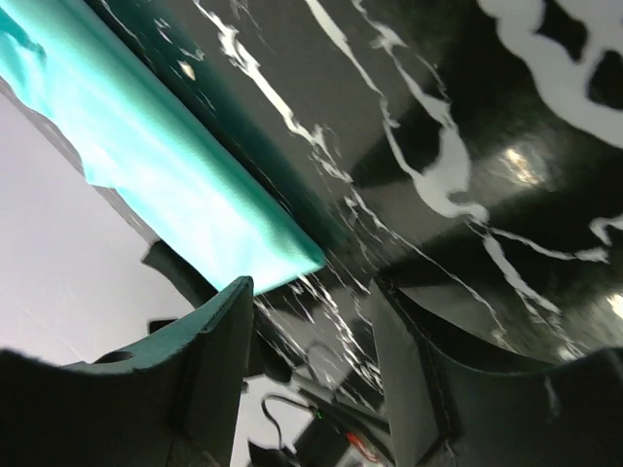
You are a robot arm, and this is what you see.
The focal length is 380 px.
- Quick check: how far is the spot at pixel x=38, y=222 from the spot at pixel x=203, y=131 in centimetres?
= 65.4
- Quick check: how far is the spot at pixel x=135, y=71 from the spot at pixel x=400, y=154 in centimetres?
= 11.8
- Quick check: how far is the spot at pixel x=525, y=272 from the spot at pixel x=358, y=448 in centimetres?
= 48.0
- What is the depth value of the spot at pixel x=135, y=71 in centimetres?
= 15.0
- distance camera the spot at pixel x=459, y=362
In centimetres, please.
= 6.9
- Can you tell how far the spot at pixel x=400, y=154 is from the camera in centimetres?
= 9.4
